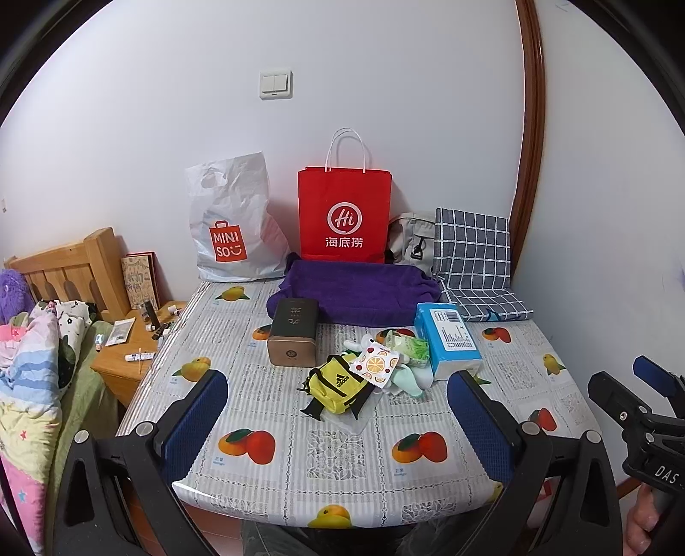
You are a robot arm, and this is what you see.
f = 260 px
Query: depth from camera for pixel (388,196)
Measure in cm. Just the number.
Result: 61
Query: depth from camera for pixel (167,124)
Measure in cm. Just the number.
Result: 54
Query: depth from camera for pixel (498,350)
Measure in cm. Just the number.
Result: 49
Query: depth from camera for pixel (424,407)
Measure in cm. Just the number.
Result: 38
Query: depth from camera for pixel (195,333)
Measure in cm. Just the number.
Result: 49
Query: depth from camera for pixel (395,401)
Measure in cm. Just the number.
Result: 39
